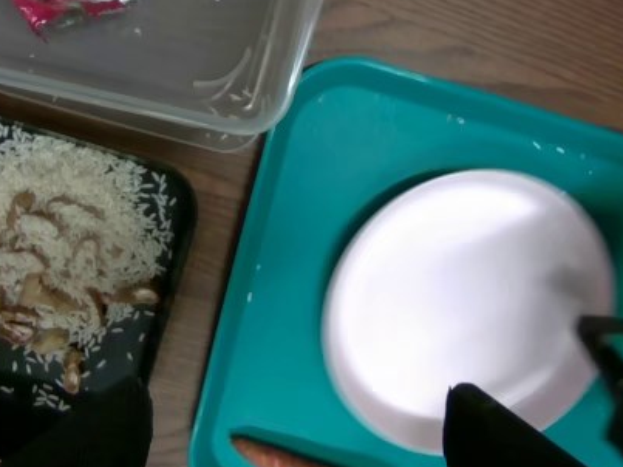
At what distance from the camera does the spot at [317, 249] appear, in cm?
The spot at [317, 249] sits about 31.6 cm away.
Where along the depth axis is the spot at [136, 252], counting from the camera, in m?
The depth is 0.299 m.
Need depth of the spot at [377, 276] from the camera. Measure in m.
Close to 0.317 m.
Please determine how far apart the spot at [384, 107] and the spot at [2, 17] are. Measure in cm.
They're about 21.9 cm apart.
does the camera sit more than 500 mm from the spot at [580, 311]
Nope.
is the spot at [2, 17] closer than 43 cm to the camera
Yep.
